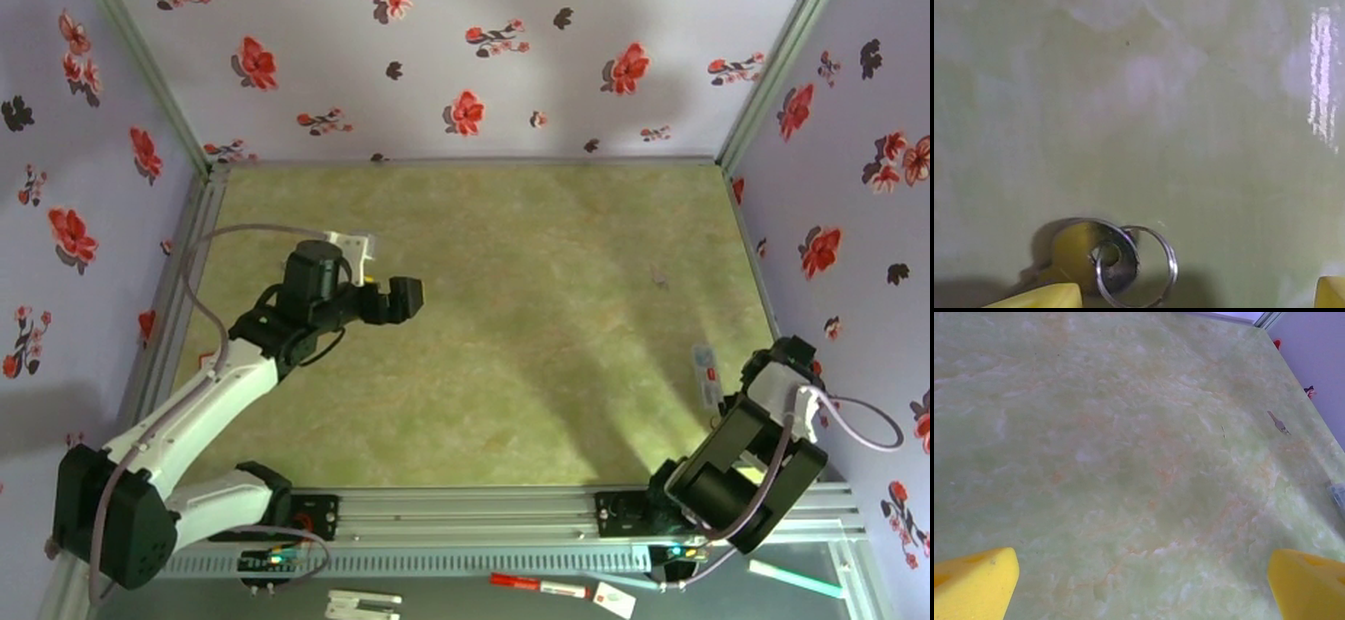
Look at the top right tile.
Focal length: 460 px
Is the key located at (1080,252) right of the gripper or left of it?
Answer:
The answer is left.
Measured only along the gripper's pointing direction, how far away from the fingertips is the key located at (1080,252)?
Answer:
About 0.9 cm along the axis.
